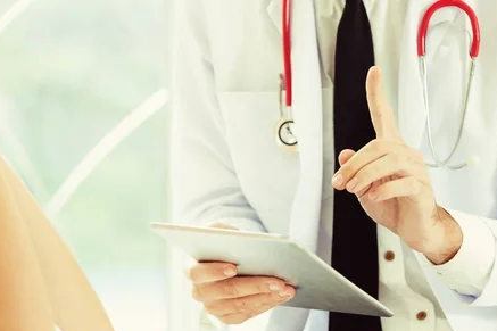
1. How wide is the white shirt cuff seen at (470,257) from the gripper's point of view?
0.073 meters.
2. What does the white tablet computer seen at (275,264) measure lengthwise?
0.258 meters.
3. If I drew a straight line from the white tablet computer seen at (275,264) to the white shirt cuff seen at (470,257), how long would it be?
0.219 meters.
